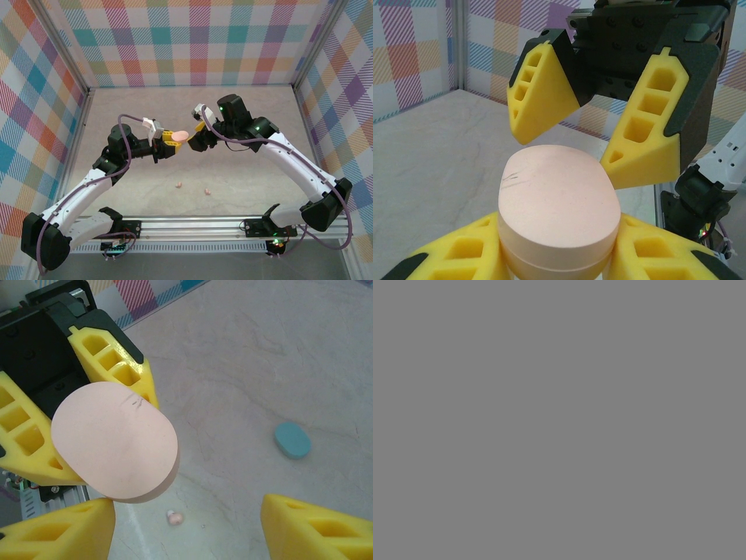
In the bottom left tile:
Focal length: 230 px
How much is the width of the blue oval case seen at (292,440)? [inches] Approximately 2.4 inches.
